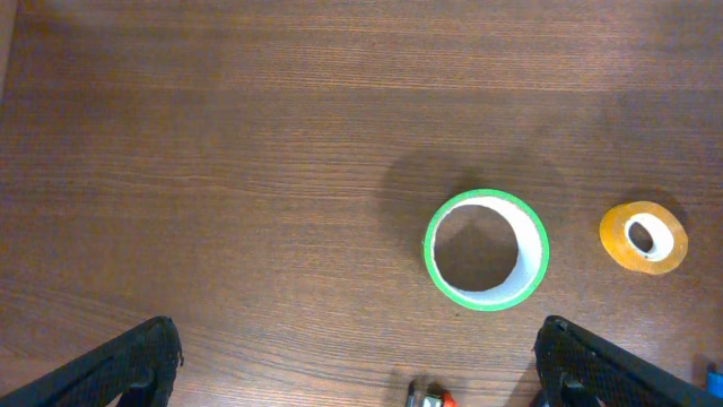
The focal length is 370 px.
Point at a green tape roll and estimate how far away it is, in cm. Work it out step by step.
Pixel: (508, 294)
Opposite edges: (424, 249), (548, 249)
Size in pixels = 548 − 424 = 124 px
Real size ≈ 8.9 cm
Distance = focal length × real size ÷ size in pixels = 370 × 8.9 ÷ 124 = 26.6 cm
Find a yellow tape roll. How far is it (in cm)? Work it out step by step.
Pixel: (653, 261)
Opposite edges: (618, 263), (669, 212)
Size in pixels = √((669 − 618)² + (263 − 212)²) = 72 px
Real size ≈ 5.4 cm
Distance = focal length × real size ÷ size in pixels = 370 × 5.4 ÷ 72 = 27.8 cm
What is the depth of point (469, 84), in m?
0.336
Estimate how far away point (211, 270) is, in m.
0.347
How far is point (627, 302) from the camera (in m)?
0.299
